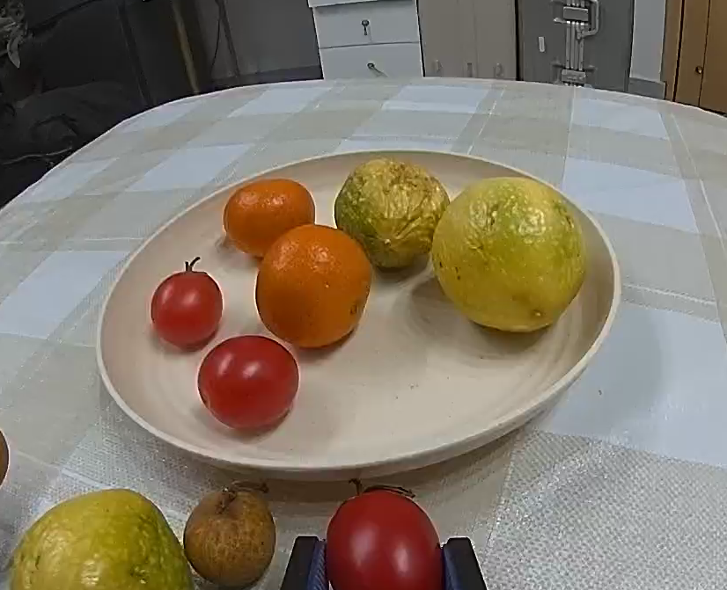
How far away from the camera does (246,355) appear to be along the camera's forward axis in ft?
0.53

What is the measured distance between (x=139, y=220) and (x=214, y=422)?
20.3cm

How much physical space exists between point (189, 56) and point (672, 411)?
2371 mm

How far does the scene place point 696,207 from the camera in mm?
272

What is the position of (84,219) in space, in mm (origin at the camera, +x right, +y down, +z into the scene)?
(-198, -64, 352)

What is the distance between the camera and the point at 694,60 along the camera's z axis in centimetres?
175.5

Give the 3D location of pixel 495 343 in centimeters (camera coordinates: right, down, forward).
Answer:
(4.7, 1.7, 19.0)

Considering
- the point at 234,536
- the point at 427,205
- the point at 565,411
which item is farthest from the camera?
the point at 427,205

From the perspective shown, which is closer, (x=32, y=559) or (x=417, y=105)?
(x=32, y=559)

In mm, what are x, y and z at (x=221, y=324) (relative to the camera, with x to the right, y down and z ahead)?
(-58, 10, 217)

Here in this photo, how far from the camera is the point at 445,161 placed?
0.27m

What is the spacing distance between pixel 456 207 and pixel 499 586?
0.12 metres

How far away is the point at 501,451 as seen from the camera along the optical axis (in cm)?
15.7

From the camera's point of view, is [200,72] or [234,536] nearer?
[234,536]

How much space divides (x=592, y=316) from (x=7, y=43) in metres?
2.79

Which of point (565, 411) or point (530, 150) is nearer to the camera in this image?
point (565, 411)

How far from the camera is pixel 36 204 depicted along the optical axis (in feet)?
1.35

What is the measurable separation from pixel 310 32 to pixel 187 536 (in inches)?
87.74

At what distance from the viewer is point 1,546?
0.15 meters

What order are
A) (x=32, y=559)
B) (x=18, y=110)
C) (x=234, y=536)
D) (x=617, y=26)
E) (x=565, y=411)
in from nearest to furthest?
(x=32, y=559) < (x=234, y=536) < (x=565, y=411) < (x=18, y=110) < (x=617, y=26)

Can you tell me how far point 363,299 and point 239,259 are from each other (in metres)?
0.09

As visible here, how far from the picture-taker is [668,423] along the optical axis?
0.16 m

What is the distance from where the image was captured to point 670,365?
0.18 meters
